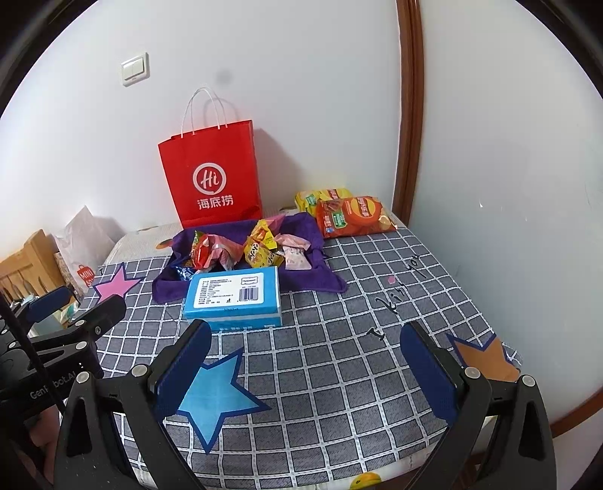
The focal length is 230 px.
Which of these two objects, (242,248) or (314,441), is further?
(242,248)

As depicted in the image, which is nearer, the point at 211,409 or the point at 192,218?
the point at 211,409

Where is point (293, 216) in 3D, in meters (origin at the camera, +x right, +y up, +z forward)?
(-0.031, 0.097, 0.568)

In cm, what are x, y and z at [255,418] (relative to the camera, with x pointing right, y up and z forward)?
(-6.4, -20.6, 23.9)

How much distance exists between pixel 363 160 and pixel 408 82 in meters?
0.302

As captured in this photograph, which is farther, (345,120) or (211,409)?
(345,120)

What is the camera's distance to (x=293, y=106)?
533mm

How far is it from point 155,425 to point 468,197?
650 millimetres

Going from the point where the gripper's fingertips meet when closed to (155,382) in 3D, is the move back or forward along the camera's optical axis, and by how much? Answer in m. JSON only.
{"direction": "back", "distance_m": 0.069}

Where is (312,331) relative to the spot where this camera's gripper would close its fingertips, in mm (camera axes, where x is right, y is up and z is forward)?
(8, -81, 222)

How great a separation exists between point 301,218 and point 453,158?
0.441m

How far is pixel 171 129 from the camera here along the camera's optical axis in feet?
1.599

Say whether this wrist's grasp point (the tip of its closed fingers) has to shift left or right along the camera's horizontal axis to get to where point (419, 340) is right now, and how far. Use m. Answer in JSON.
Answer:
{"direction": "right", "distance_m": 0.049}

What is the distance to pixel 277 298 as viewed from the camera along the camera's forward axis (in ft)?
1.105

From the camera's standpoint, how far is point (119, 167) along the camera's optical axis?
0.497 metres

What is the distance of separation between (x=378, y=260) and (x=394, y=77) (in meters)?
0.560

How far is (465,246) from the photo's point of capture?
1.676 ft

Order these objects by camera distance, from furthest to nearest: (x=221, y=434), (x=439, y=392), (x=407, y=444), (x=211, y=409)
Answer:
1. (x=211, y=409)
2. (x=221, y=434)
3. (x=407, y=444)
4. (x=439, y=392)

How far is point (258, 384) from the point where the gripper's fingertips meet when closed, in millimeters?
211

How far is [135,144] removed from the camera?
0.475 metres

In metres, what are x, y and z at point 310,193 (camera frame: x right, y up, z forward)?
(0.012, 0.174, 0.623)

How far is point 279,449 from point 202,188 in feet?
1.786

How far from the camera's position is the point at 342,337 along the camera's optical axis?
13.40 inches

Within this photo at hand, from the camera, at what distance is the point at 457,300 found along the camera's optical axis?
37.2 centimetres

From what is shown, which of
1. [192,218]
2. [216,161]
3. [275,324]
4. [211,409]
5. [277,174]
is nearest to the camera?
[211,409]

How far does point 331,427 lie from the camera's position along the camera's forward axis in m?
0.229

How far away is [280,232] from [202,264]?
21.2cm
